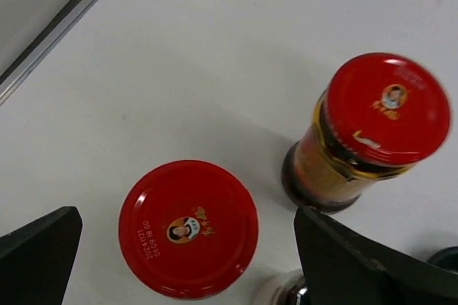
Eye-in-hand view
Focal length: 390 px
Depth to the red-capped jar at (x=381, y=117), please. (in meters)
0.198 m
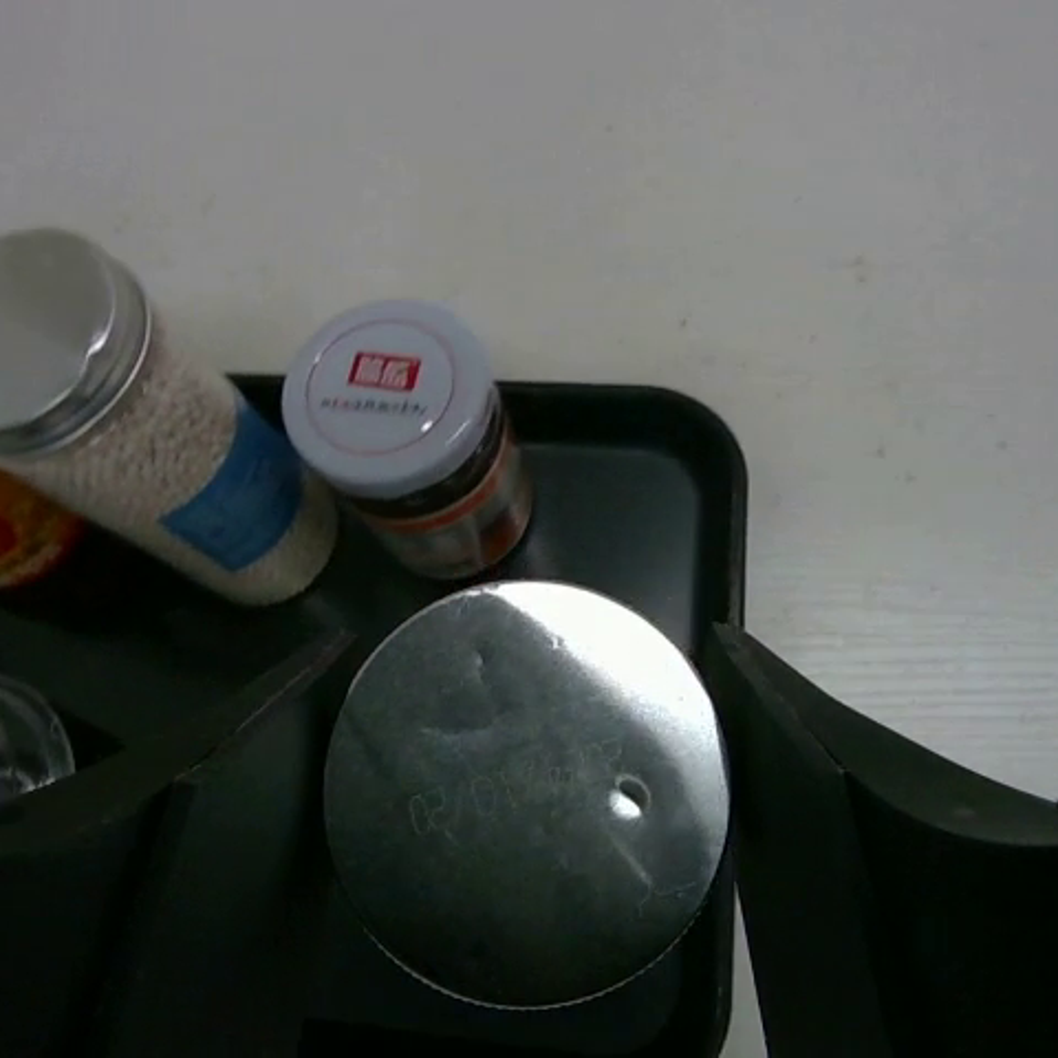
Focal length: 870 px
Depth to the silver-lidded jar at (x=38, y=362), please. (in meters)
0.200 m
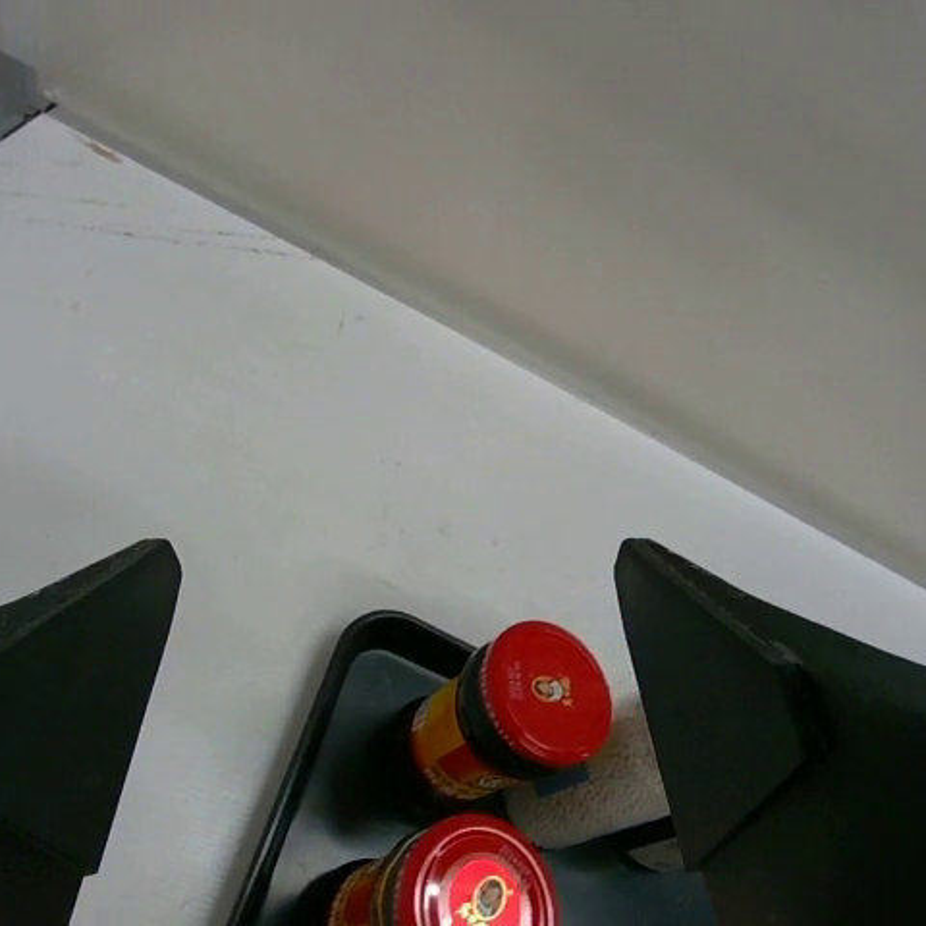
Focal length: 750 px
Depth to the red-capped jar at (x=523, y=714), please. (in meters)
0.324 m
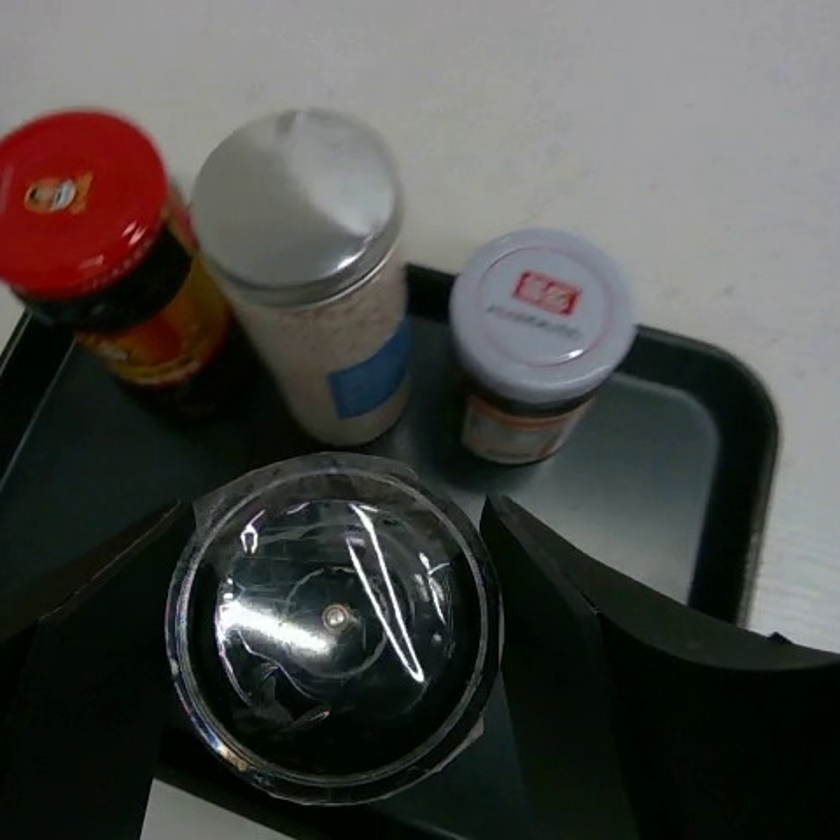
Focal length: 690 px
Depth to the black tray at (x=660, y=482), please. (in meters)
0.303 m
